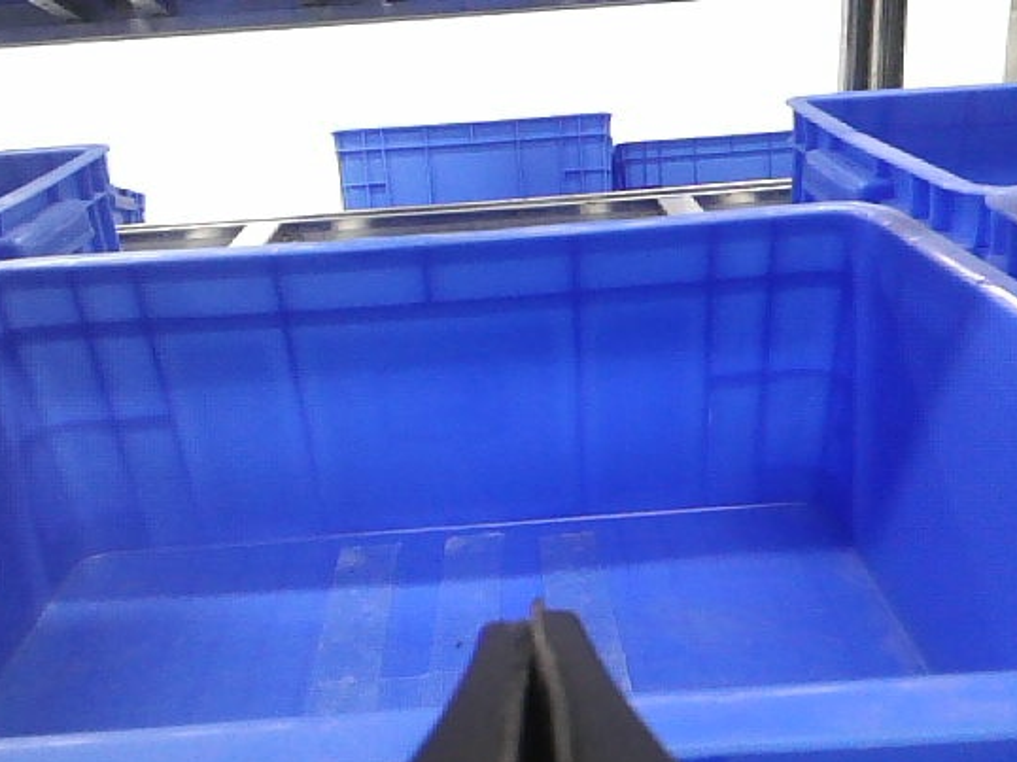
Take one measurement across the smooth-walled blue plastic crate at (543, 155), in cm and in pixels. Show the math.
Real size ~ 39.4 cm
Opposite edges: (341, 171), (610, 152)
Apparent size = sqrt((610 - 341)**2 + (171 - 152)**2) = 270 px
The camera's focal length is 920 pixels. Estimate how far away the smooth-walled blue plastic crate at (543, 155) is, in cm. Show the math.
Distance = focal length * real size / apparent size = 920 * 39.4 / 270 = 134.3 cm
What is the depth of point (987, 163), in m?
0.73
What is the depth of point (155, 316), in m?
0.43
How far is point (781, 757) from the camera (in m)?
0.17
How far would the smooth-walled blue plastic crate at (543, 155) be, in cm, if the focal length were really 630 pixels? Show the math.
Distance = focal length * real size / apparent size = 630 * 39.4 / 270 = 91.9 cm
